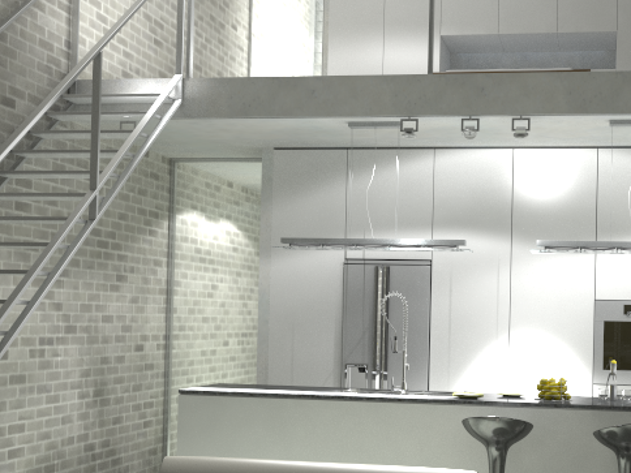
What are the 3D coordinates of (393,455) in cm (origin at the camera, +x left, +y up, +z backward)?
(-53, -151, -787)

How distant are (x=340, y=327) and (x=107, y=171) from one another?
3.08 metres

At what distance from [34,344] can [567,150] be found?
4547 millimetres

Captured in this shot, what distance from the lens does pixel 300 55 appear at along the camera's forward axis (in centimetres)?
1338

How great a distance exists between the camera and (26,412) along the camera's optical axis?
27.6 feet

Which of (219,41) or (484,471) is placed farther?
(219,41)

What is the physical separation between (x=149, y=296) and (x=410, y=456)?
3663mm

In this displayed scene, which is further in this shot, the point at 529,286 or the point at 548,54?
the point at 548,54

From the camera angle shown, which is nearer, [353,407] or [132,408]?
[353,407]

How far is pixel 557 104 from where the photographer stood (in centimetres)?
817

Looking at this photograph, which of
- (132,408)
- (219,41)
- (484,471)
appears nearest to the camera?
(484,471)

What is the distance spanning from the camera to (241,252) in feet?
35.8

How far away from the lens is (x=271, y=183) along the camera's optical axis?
10.2 m

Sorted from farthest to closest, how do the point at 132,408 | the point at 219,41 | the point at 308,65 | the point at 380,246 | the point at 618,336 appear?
the point at 308,65, the point at 219,41, the point at 132,408, the point at 618,336, the point at 380,246

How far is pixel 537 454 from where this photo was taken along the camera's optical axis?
25.0 feet

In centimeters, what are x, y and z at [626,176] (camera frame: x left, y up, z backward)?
(-257, 50, -947)

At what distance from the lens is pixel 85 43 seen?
9.37 m

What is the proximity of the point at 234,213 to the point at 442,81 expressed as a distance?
3.21 m

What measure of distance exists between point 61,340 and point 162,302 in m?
2.07

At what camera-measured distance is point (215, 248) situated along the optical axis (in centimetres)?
1098

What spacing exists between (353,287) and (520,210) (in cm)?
156

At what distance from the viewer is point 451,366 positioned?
9.71m

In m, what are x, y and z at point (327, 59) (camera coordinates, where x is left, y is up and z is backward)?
(-0.14, 1.87, -12.39)
